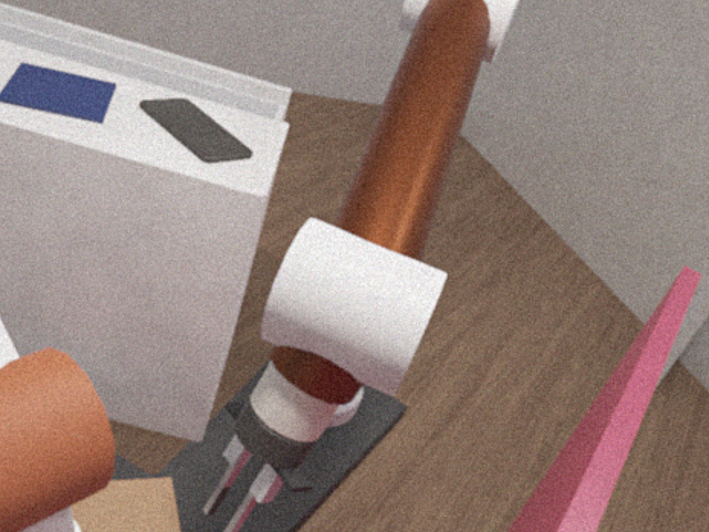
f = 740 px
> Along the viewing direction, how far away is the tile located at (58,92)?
79.3 centimeters
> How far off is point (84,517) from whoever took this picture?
70.5 centimeters
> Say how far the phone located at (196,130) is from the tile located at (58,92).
15.3 centimeters
